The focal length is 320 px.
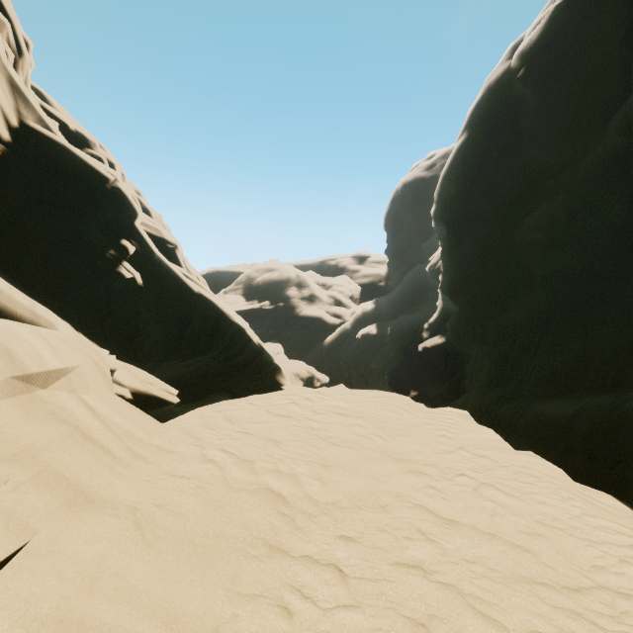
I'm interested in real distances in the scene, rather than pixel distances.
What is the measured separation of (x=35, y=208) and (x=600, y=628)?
1431 cm

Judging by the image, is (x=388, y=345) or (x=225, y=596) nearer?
(x=225, y=596)

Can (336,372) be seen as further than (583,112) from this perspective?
Yes

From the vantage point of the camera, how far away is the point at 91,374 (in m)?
5.54

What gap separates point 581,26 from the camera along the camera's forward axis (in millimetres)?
18172

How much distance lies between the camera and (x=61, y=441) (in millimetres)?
4199

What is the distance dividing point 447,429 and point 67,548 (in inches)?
316

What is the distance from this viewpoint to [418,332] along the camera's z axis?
1789 inches

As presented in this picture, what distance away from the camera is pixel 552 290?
21.6 metres

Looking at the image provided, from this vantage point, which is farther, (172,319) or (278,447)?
(172,319)

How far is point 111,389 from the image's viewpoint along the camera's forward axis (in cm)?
576

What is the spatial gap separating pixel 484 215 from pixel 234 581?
32577 mm

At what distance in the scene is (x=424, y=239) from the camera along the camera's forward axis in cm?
7412

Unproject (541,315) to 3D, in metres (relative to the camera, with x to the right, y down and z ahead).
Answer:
(15.65, -0.10, 22.02)

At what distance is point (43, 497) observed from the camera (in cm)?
279

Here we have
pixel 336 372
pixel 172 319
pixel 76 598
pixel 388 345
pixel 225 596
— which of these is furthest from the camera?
pixel 336 372

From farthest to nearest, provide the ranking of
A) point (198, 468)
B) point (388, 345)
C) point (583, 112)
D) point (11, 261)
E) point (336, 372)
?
point (336, 372)
point (388, 345)
point (583, 112)
point (11, 261)
point (198, 468)

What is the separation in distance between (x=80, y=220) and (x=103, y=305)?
3.05 meters

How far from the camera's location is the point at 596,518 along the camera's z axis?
5383 millimetres

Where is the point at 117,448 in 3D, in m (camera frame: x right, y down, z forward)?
(-2.93, 1.94, 4.66)

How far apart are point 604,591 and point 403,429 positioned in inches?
175

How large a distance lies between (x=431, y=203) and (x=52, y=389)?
78.5 m

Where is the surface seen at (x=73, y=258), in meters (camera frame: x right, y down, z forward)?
(-7.68, -1.83, 10.01)
